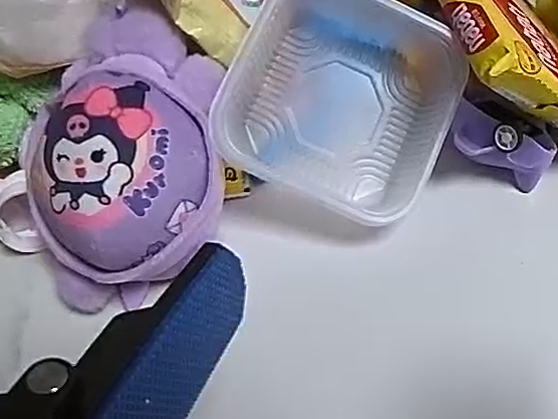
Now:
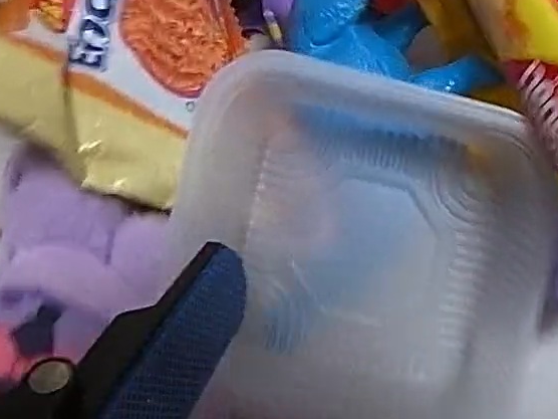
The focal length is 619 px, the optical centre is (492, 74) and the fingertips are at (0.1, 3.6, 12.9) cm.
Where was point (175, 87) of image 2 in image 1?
out of view
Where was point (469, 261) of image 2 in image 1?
[397, 128]
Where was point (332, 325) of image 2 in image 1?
[305, 152]
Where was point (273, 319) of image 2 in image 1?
[268, 142]
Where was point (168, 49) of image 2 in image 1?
out of view
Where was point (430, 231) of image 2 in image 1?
[378, 105]
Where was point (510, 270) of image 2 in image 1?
[423, 131]
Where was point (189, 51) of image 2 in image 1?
out of view
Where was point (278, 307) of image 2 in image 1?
[272, 136]
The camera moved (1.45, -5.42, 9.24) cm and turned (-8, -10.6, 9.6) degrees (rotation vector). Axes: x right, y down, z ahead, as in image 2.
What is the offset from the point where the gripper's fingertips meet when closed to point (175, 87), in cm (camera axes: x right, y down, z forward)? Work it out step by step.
Same point in image 1: out of view, so can't triangulate
Estimated depth ≈ 13.6 cm
Right of the camera ≈ -7.7 cm
Down from the camera ≈ 0.3 cm
From the fingertips = (right, down, depth) − fingertips = (-7.7, 0.3, 13.6) − (0.1, 3.6, 12.9) = (-7.8, -3.3, 0.7) cm
Would the fingertips close on that exact spot? no
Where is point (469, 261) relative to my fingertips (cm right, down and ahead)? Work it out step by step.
Same point in image 1: (397, 128)
Lens distortion: small
With the camera's turn undone = (397, 128) rotated by (8, 10.6, -9.6) degrees = (515, 47)
Disparity in y = 47 − 261 = -214 px
Pixels from centre = 47 − 74 = -27 px
Depth = (focal length × move down − pixels from centre × move ahead) / disparity = (619 × (-5.42) − (-27) × 9.24) / (-214) = (-3354.98 − (-249.48)) / (-214) = -3105.5 / (-214) = 14.5 cm
Right of the camera = (x − centre x) × depth / focal length = (469 − 492) × 14.5 / 619 = -0.5 cm
Down from the camera = (y − centre y) × depth / focal length = (261 − 74) × 14.5 / 619 = 4.4 cm
From the fingertips = (right, down, depth) − fingertips = (-0.5, 4.4, 14.5) − (0.1, 3.6, 12.9) = (-0.6, 0.8, 1.6) cm
Would the fingertips close on that exact spot? maybe
